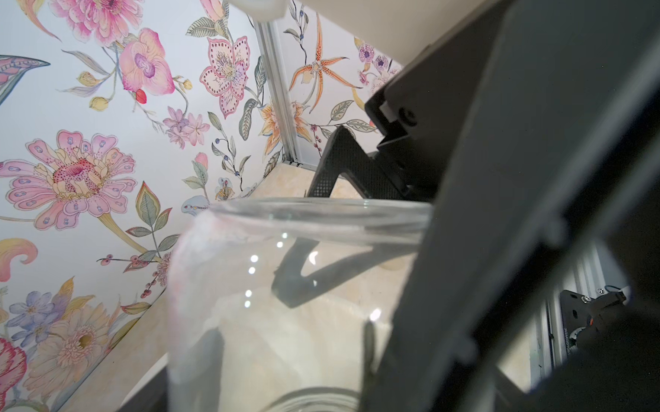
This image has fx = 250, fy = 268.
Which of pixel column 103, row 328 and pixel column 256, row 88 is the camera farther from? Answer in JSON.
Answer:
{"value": "pixel column 256, row 88"}
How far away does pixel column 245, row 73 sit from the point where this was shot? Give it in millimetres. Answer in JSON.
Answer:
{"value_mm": 618}
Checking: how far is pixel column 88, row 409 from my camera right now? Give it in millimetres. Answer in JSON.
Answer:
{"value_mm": 428}
